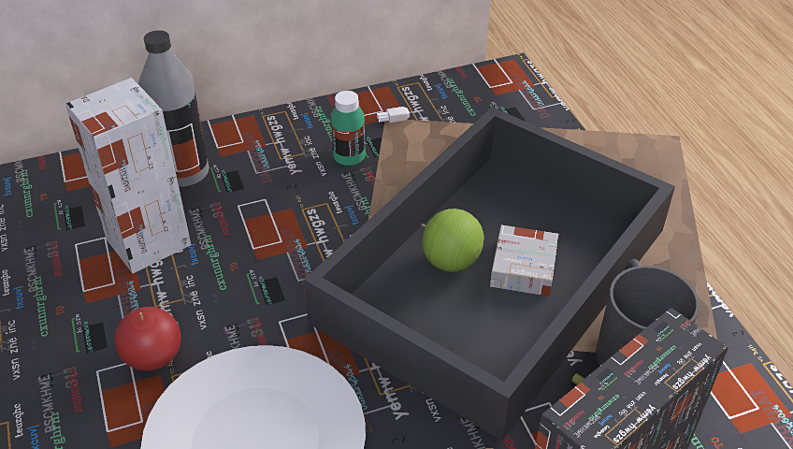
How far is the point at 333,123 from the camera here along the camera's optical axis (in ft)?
4.050

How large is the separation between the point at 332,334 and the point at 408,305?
0.318 feet

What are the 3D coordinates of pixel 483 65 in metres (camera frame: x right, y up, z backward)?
(0.133, 0.241, -1.438)

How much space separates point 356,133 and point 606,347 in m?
0.439

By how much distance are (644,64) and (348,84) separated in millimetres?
1489

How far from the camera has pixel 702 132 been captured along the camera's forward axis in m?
2.575

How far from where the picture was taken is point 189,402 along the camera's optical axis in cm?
98.8

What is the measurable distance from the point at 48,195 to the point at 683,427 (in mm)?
843

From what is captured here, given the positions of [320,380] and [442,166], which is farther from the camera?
[442,166]

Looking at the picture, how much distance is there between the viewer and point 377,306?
42.99 inches

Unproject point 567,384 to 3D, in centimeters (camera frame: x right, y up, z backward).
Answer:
(18.4, -17.3, -101.8)

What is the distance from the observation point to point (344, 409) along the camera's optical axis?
98.0 cm

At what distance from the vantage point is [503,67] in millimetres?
1434

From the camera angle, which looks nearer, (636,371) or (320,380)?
(636,371)

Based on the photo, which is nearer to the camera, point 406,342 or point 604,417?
point 604,417

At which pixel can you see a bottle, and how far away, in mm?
(348, 129), 1230 mm

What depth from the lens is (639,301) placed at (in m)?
1.046

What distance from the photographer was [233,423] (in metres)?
0.977
